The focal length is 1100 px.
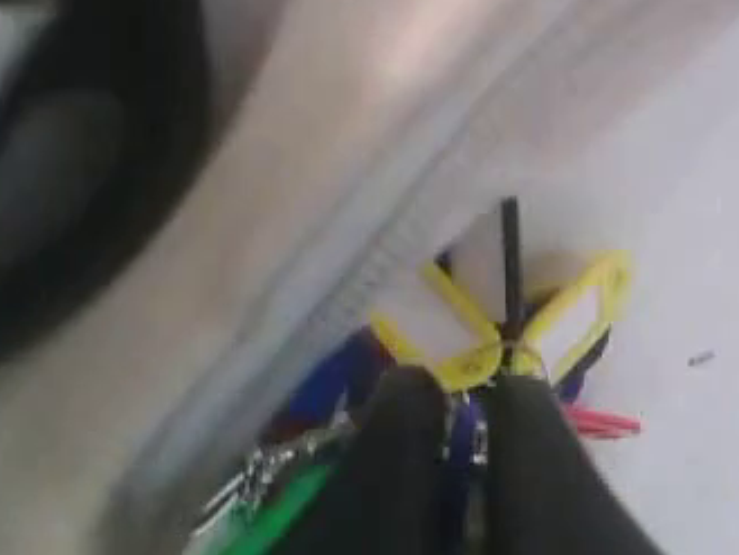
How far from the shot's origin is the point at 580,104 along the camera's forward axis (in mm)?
249

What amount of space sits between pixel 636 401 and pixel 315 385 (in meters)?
0.080

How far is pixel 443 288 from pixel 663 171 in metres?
0.060

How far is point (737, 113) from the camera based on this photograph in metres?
0.257

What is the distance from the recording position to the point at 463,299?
0.253m

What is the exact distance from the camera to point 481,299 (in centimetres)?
25.5

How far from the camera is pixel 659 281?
0.264 m

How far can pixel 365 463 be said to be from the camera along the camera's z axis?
9.8 centimetres

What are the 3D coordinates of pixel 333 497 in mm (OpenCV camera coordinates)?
(-3, 18, 93)

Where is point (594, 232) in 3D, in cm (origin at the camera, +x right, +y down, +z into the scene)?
(5.3, -1.0, 25.8)

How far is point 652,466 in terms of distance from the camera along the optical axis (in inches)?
10.83

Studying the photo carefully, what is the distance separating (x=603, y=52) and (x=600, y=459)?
9.9 centimetres

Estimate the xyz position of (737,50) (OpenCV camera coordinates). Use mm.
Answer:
(87, -54, 253)

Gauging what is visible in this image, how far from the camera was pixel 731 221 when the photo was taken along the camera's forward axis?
0.864 ft

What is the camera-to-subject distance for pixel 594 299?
0.261 m
